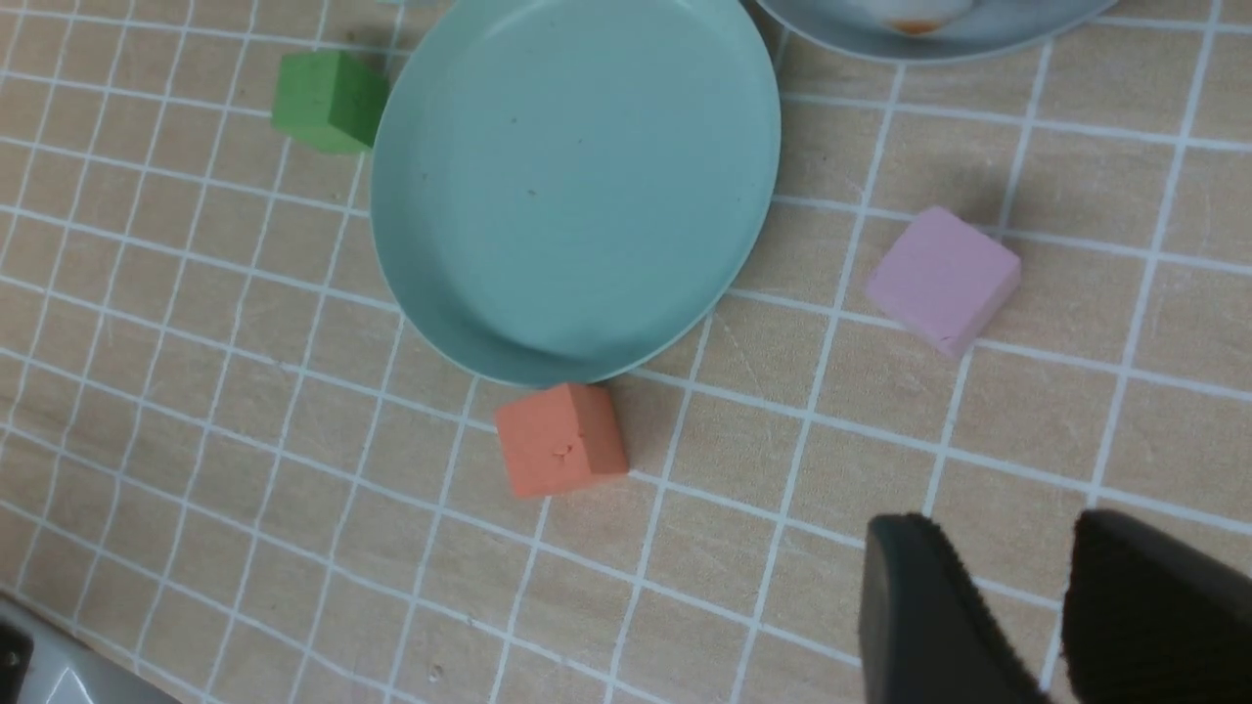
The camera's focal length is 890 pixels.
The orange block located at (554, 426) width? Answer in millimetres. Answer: Around 46 millimetres, I'd say.
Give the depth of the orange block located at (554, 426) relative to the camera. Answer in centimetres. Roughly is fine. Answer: Looks like 33 centimetres.
